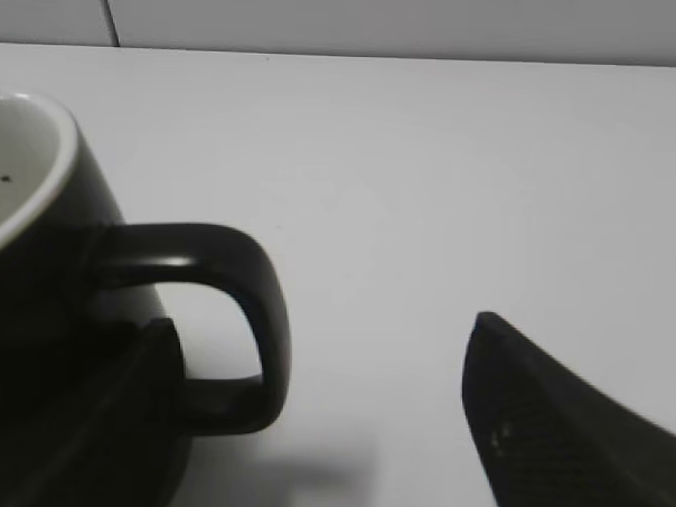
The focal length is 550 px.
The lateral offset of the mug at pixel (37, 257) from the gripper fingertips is 4.2 cm left.
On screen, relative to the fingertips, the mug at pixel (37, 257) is higher.
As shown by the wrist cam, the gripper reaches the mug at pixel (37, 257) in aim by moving up.
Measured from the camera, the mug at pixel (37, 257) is 8.0 cm away.
